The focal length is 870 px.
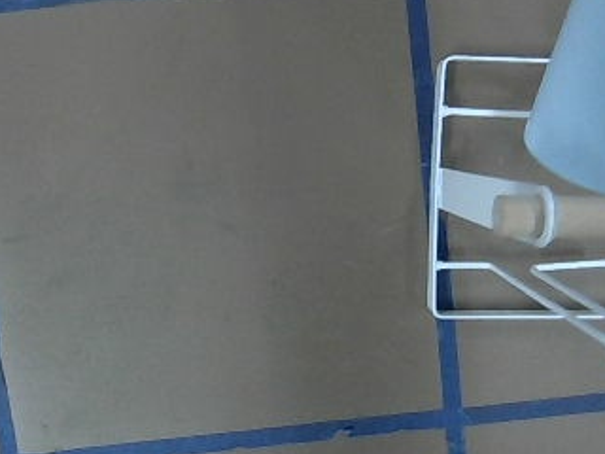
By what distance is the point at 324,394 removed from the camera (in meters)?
0.47

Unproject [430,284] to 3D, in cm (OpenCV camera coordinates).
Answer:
(6.7, 3.0, 46.0)

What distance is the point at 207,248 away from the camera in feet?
1.50

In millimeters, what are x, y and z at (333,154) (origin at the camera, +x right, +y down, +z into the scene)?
(16, -38, 454)

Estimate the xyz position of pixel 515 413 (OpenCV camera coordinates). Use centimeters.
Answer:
(11.4, 10.0, 47.0)

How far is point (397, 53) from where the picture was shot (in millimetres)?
450

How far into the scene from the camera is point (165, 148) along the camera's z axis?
450 mm

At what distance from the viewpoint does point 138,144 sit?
0.45m

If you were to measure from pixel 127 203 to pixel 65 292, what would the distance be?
5.8cm

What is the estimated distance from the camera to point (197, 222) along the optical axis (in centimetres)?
45.4

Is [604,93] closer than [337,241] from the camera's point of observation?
Yes

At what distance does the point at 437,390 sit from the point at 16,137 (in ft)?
0.85

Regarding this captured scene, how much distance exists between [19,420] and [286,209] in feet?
0.60

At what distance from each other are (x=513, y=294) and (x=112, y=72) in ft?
0.78

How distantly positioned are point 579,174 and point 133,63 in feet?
0.77

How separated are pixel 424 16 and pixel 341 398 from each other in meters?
0.20

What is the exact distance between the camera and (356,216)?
0.46 metres

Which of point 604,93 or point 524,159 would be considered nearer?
point 604,93

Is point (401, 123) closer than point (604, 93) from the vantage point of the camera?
No

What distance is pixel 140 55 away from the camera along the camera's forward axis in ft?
1.46

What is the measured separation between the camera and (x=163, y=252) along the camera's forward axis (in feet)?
1.49
